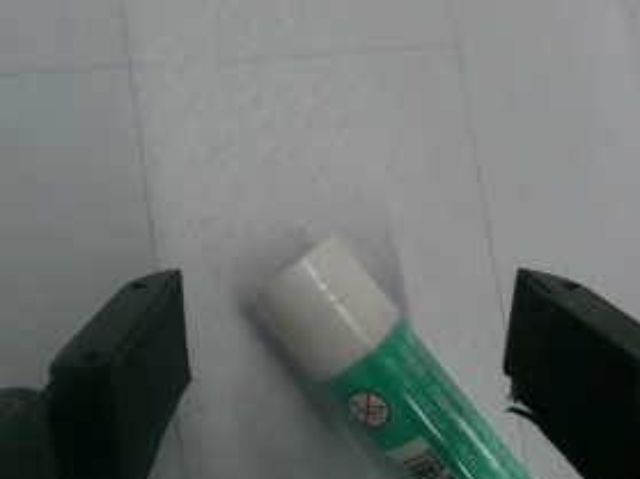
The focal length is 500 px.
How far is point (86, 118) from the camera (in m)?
0.13
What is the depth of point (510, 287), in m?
0.15
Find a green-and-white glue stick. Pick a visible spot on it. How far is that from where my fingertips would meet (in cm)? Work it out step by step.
Where the fingertips would meet: at (341, 303), depth ~ 11.2 cm
Green-and-white glue stick: at (414, 406), depth ~ 11.5 cm
Forward = object depth - fingertip depth = 11.5 - 11.2 = 0.3 cm
Right of the fingertips ~ 1.7 cm
Down from the fingertips ~ 2.4 cm
Total distance = sqrt(forward**2 + right**2 + down**2) = sqrt(0.3**2 + 1.7**2 + 2.4**2) = 3.0 cm
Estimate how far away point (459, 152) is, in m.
0.15
